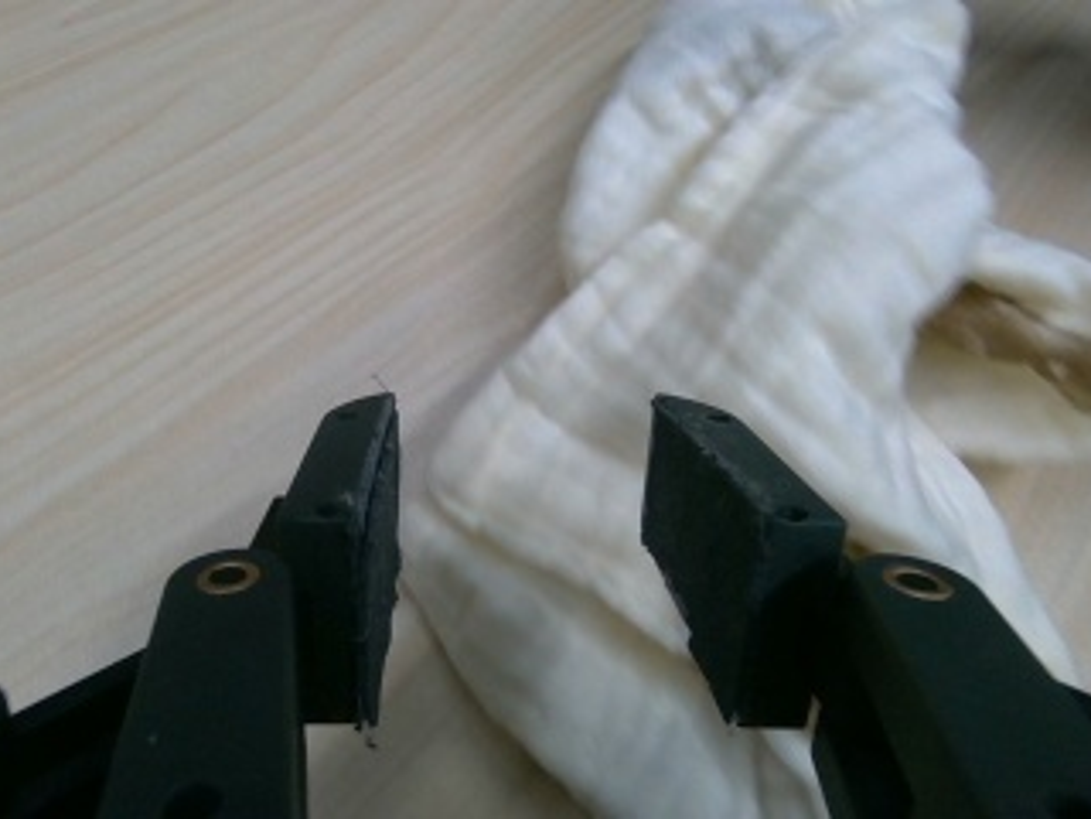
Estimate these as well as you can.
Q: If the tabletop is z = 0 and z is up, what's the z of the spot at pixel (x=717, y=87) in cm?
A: 2
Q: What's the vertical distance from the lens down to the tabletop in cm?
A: 14
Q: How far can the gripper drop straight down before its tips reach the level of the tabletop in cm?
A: 4
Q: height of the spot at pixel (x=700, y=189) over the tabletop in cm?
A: 2
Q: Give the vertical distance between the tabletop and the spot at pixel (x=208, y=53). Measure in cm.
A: 0
